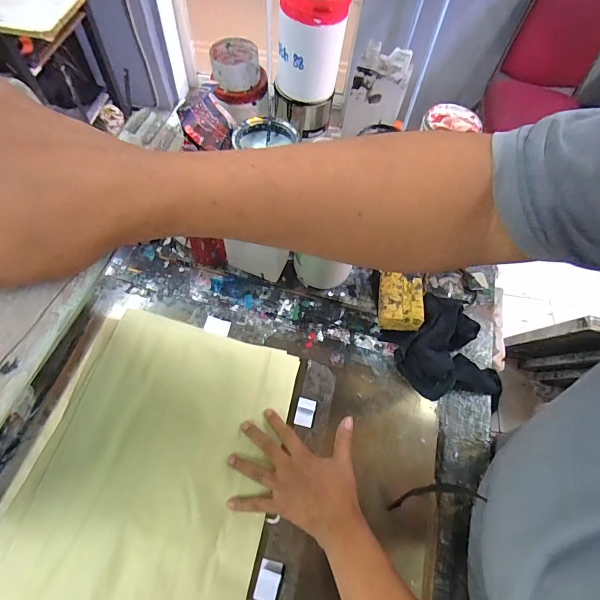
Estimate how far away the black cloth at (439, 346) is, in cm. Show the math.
Edge pixels: (432, 295), (432, 401)
Real size ~ 17.2 cm
Size in pixels = 401 - 295 = 106 px
Focal length ~ 370 px
Distance = focal length * real size / size in pixels = 370 * 17.2 / 106 = 60.0 cm
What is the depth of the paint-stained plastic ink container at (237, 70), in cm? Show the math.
Edge pixels: (237, 37), (237, 104)
Real size ~ 11.6 cm
Size in pixels = 104 - 37 = 67 px
Distance = focal length * real size / size in pixels = 370 * 11.6 / 67 = 64.1 cm
